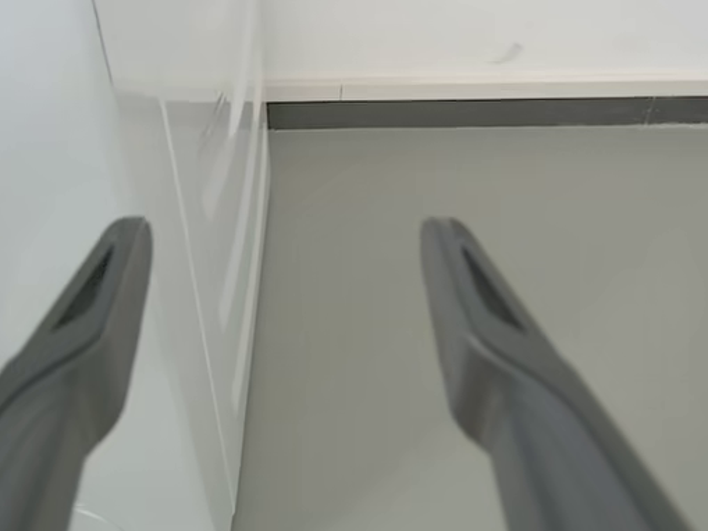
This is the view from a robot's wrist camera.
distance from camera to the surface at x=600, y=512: 7.4 cm
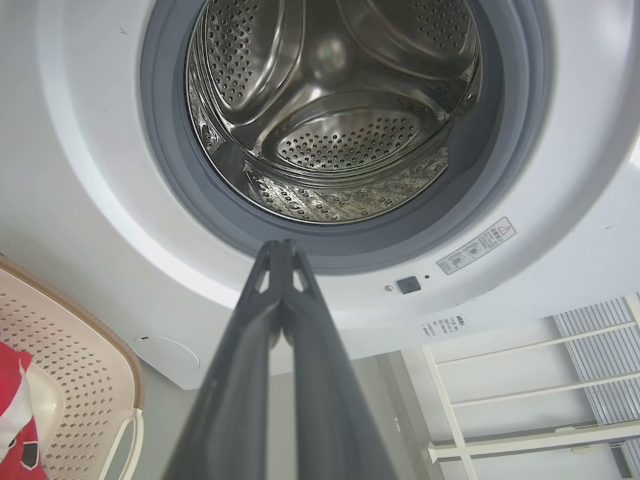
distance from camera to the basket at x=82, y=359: 40.3 cm
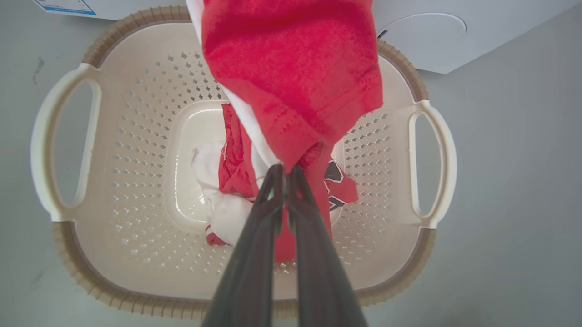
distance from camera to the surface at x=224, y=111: 32.1 cm
